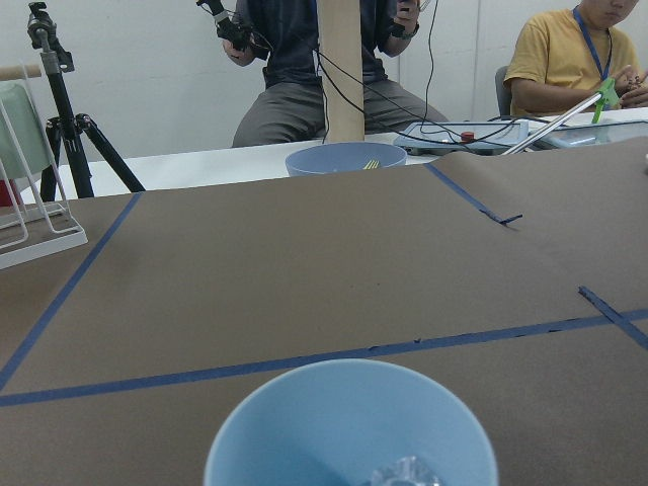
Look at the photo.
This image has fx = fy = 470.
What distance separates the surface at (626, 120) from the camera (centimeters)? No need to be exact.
approx. 115 cm
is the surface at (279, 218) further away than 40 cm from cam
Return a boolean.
true
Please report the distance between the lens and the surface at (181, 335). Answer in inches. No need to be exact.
approx. 13 in
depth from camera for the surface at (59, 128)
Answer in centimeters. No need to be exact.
approx. 74 cm
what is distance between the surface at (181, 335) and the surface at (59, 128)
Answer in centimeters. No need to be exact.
approx. 57 cm
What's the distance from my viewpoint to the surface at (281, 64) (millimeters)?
approx. 1568 mm
